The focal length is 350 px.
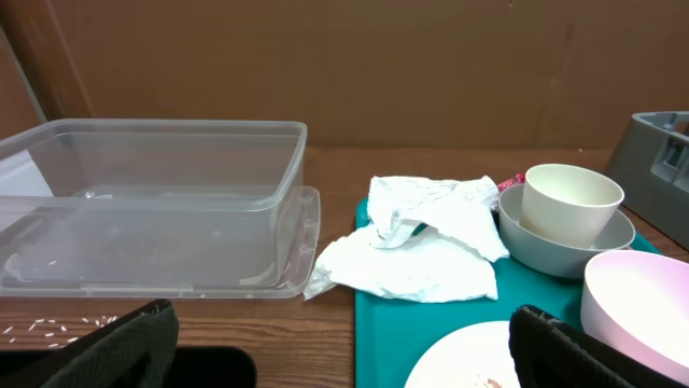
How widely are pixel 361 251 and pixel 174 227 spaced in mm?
157

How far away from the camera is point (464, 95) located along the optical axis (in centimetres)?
55.7

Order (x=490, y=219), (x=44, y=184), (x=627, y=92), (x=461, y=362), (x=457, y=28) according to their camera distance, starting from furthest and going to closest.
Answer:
(x=627, y=92), (x=457, y=28), (x=44, y=184), (x=490, y=219), (x=461, y=362)

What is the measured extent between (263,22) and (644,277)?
0.53 m

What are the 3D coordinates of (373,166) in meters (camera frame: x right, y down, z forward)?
(0.041, -0.044, 0.536)

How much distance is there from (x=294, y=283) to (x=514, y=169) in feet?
1.26

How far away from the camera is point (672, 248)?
37.0 cm

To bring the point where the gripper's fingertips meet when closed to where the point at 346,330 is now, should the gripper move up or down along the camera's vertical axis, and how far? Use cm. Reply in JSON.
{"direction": "down", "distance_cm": 7.6}

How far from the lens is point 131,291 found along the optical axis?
30.4cm

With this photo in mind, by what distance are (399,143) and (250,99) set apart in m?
0.26

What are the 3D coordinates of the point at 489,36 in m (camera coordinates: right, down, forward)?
(0.210, -0.233, 0.509)

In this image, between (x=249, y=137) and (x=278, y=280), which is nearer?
(x=278, y=280)

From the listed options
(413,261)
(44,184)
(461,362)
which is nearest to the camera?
(461,362)

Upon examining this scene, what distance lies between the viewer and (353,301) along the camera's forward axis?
309 millimetres

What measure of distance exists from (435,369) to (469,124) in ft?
1.46

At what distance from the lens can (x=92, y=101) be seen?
586mm

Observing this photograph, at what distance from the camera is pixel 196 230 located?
0.28 metres

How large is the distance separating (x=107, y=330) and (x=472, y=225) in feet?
1.04

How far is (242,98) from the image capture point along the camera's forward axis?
57.1 cm

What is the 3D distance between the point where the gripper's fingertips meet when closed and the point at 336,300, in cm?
22.3

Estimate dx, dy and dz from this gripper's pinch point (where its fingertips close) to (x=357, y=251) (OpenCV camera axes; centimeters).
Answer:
(1.1, 1.7, 22.2)

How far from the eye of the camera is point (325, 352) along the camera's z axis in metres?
0.27

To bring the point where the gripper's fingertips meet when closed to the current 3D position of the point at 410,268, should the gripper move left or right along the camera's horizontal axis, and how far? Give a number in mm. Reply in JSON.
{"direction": "right", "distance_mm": 59}

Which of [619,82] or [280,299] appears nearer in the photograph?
[280,299]

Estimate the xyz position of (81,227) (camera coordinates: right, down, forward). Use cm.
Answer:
(-21.4, 2.6, 28.0)

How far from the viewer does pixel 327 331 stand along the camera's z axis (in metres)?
0.28

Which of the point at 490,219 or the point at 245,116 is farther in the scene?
the point at 245,116
